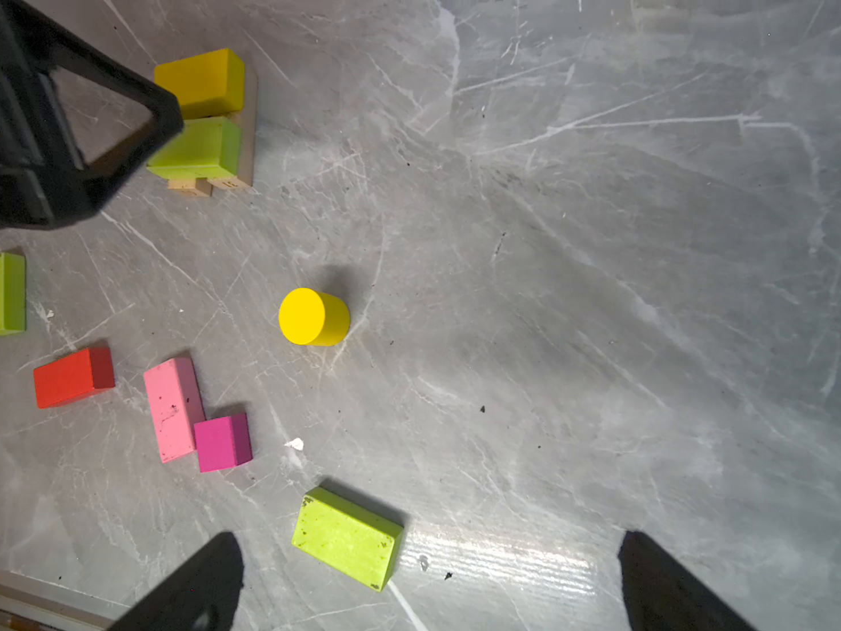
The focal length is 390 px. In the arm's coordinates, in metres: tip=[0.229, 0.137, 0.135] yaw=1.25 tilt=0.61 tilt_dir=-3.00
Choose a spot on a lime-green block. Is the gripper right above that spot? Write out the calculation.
Lime-green block: pixel (348, 536)
Spot straight below the gripper: (491, 447)
Offset right in the picture: about -0.079 m
Offset up in the picture: about -0.048 m
Picture right, in the arm's axes = (cos(yaw), sin(yaw)) = (cos(1.25), sin(1.25)) = (0.315, 0.949)
Picture up, in the arm's axes = (-sin(yaw), cos(yaw)) = (-0.949, 0.315)
Move = offset right * picture right + offset up * picture up = -0.079 * (0.315, 0.949) + (-0.048) * (-0.949, 0.315) = (0.021, -0.090) m
New position = tip + move = (0.229, 0.137) + (0.021, -0.090) = (0.250, 0.047) m
Length of the move = sqrt(0.021^2 + (-0.090)^2) = 0.092 m
Lined up (within 0.02 m)? 0.092 >= 0.02, so no
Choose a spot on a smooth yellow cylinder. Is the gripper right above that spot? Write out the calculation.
Smooth yellow cylinder: pixel (313, 315)
Spot straight below the gripper: (491, 447)
Offset right in the picture: about -0.093 m
Offset up in the picture: about 0.068 m
Picture right, in the arm's axes = (cos(yaw), sin(yaw)) = (cos(1.25), sin(1.25)) = (0.315, 0.949)
Picture up, in the arm's axes = (-sin(yaw), cos(yaw)) = (-0.949, 0.315)
Move = offset right * picture right + offset up * picture up = -0.093 * (0.315, 0.949) + 0.068 * (-0.949, 0.315) = (-0.094, -0.067) m
New position = tip + move = (0.229, 0.137) + (-0.094, -0.067) = (0.135, 0.070) m
Length of the move = sqrt((-0.094)^2 + (-0.067)^2) = 0.115 m
Lined up (within 0.02 m)? 0.115 >= 0.02, so no
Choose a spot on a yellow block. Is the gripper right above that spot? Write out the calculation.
Yellow block: pixel (203, 79)
Spot straight below the gripper: (491, 447)
Offset right in the picture: about -0.176 m
Offset up in the picture: about 0.212 m
Picture right, in the arm's axes = (cos(yaw), sin(yaw)) = (cos(1.25), sin(1.25)) = (0.315, 0.949)
Picture up, in the arm's axes = (-sin(yaw), cos(yaw)) = (-0.949, 0.315)
Move = offset right * picture right + offset up * picture up = -0.176 * (0.315, 0.949) + 0.212 * (-0.949, 0.315) = (-0.257, -0.100) m
New position = tip + move = (0.229, 0.137) + (-0.257, -0.100) = (-0.028, 0.037) m
Length of the move = sqrt((-0.257)^2 + (-0.100)^2) = 0.276 m
Lined up (within 0.02 m)? 0.276 >= 0.02, so no
